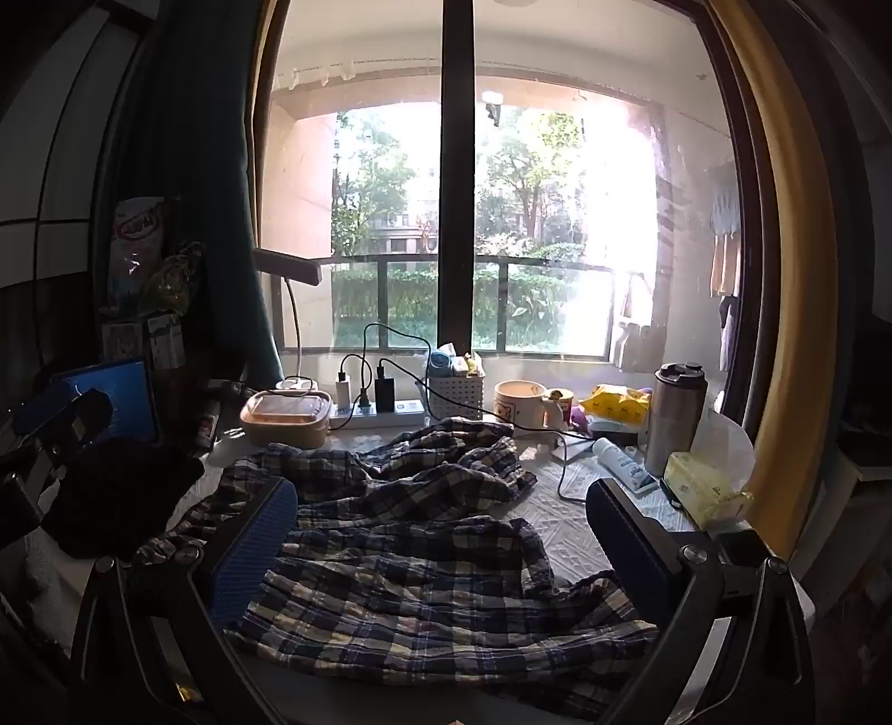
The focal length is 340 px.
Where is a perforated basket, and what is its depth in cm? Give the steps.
Pixel: (466, 391)
Endpoints: (422, 398), (483, 397)
Size in the image = sqrt((483 - 422)**2 + (398 - 397)**2) = 61 px
Real size ~ 10.7 cm
Depth = focal length * real size / size in the image = 340 * 10.7 / 61 = 59.6 cm
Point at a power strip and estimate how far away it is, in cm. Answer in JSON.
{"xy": [407, 414], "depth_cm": 66.7}
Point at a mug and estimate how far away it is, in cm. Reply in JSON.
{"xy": [518, 399], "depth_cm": 59.0}
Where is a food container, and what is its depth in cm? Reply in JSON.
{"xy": [274, 416], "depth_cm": 54.4}
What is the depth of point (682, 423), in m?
0.408
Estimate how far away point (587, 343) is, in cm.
76.4
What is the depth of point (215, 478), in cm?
43.9
